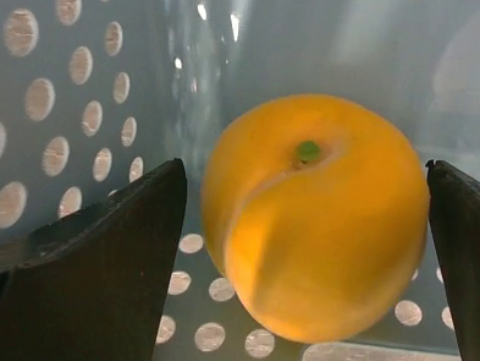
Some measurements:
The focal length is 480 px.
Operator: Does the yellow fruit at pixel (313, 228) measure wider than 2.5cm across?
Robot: yes
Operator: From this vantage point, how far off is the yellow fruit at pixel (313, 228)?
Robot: approximately 4.2in
